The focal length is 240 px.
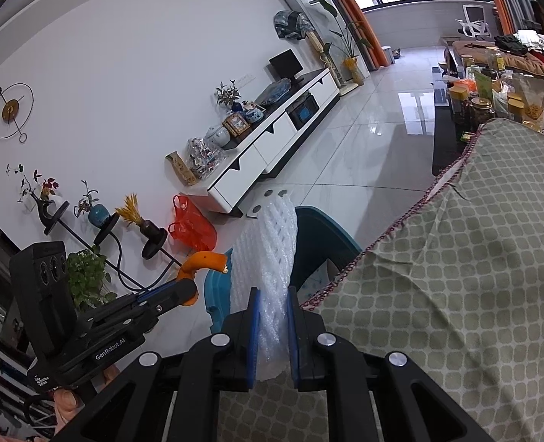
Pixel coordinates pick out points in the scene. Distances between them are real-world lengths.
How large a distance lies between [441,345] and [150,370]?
5.04 inches

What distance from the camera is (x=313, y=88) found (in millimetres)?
1938

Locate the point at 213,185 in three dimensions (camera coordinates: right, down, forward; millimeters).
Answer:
(-358, -219, 1400)

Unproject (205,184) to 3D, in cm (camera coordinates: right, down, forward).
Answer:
(-41.9, -23.0, 142.3)

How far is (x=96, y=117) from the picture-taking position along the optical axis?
3.515 ft

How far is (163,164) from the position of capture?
1.434m

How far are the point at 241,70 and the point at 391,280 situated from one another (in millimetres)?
2180

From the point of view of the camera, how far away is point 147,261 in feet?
4.604

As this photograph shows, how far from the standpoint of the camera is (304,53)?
90.18 inches

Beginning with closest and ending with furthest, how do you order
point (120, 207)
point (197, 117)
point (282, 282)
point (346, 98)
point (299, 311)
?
point (299, 311) < point (282, 282) < point (120, 207) < point (197, 117) < point (346, 98)

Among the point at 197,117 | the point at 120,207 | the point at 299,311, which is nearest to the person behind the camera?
the point at 299,311

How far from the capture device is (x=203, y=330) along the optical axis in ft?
3.772

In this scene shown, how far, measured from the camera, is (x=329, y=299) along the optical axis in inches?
5.47

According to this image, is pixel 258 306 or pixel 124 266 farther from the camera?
pixel 124 266

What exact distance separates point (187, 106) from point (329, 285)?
68.64 inches

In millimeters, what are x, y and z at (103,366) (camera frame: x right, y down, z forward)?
(-102, 86, 93)

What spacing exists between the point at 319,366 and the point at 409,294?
7.6cm

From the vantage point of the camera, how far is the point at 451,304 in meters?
0.092

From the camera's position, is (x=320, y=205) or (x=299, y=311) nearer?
(x=299, y=311)

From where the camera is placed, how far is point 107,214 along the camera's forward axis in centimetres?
107.8

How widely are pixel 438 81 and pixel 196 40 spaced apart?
1.775 metres

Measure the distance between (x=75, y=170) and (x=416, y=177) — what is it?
194.2 cm

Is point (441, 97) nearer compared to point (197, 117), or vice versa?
point (441, 97)
